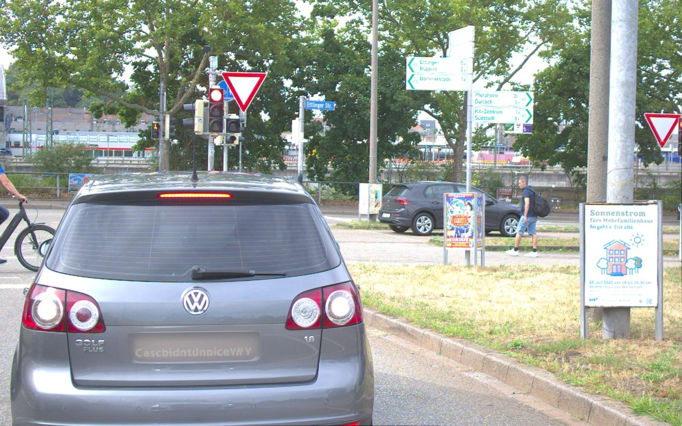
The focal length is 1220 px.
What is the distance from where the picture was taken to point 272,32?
42019 millimetres

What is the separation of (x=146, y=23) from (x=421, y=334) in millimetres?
35334

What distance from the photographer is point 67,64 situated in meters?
43.1

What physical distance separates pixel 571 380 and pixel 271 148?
139ft

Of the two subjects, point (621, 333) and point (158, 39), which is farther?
point (158, 39)

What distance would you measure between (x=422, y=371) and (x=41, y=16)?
36261mm

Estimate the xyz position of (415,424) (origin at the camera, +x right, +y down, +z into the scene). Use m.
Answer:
(0.48, 1.34, 7.59)

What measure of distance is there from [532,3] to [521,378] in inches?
1458

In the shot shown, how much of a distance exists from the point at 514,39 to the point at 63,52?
54.7ft

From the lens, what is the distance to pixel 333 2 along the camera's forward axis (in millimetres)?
47456

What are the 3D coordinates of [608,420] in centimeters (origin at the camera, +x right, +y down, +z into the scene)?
(166, 130, 749)

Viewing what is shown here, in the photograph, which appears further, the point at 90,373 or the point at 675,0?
the point at 675,0

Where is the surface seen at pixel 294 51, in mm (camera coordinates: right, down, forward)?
(-1596, -5602, 43606)

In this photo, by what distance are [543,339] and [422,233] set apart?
2261cm

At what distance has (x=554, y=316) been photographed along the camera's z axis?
39.9 ft

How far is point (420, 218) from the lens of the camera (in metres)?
32.3

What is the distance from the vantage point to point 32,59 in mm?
43382

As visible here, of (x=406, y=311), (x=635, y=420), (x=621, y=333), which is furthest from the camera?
(x=406, y=311)

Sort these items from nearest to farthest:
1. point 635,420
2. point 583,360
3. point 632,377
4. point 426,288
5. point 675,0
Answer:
point 635,420
point 632,377
point 583,360
point 426,288
point 675,0

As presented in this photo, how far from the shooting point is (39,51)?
43.1 m

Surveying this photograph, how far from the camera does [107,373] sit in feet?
17.5

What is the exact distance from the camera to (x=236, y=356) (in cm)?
544

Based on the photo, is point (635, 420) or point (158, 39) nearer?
point (635, 420)
